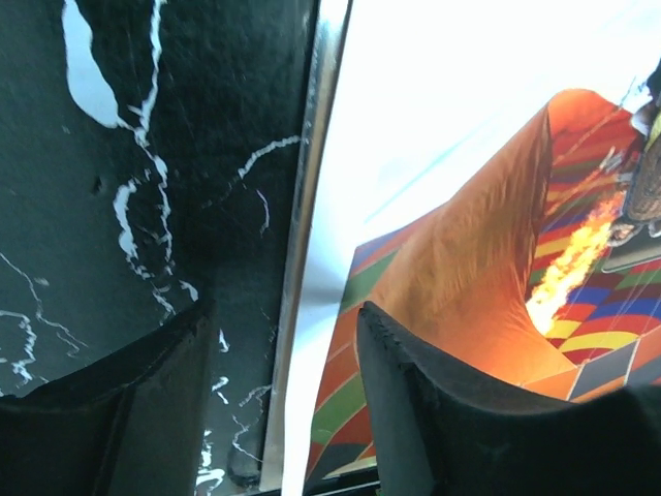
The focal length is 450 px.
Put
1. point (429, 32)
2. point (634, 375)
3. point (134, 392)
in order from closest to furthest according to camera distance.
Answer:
point (134, 392) → point (429, 32) → point (634, 375)

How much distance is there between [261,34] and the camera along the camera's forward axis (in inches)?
3.69

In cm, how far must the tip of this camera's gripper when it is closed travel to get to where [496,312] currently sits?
9.7

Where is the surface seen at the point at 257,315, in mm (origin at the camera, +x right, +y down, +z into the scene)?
(-27, 25, 160)

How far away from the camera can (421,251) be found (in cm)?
15.2

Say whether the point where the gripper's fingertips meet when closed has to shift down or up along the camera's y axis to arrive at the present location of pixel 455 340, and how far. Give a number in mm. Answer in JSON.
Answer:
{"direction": "down", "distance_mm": 22}

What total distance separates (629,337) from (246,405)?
0.210m

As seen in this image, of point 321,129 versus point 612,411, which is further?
point 321,129

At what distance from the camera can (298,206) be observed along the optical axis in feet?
0.421

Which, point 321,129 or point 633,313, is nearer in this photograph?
point 321,129

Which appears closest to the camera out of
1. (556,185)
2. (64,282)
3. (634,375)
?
(64,282)

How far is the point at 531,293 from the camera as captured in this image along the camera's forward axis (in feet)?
0.630

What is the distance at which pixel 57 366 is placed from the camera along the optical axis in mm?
150

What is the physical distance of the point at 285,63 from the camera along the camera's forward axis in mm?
99

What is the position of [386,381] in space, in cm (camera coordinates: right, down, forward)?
(1.2, 2.9, 9.8)

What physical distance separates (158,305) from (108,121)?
6.6 centimetres

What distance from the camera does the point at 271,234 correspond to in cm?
13.4

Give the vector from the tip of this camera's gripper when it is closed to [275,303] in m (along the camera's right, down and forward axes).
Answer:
(-0.005, 0.000, 0.010)

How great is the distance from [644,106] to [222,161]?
0.121m

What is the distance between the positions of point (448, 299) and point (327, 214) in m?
0.073

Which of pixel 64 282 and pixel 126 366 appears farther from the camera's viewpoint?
pixel 64 282

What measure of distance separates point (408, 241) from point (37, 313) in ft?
0.389

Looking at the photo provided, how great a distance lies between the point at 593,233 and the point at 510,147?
0.219 ft

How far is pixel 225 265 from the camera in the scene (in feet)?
0.452

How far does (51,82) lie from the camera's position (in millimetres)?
87

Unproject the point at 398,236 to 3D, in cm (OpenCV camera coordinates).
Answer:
(2.1, -0.4, 14.3)

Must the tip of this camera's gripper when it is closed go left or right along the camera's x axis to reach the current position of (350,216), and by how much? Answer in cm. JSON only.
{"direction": "right", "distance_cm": 2.1}
